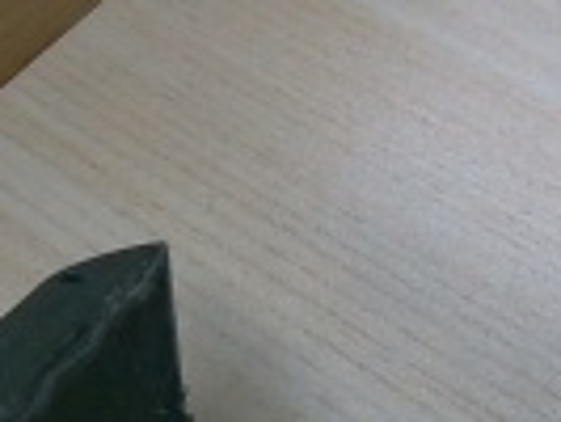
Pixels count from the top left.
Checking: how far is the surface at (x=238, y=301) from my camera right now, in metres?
around 0.113 m
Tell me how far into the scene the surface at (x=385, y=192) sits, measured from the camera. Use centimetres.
around 11.7 cm
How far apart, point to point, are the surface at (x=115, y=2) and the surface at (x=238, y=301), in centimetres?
around 5.3 cm
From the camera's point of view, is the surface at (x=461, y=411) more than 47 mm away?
yes
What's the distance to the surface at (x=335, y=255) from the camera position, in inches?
around 4.5 in
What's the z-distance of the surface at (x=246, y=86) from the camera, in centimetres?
around 12.9 cm
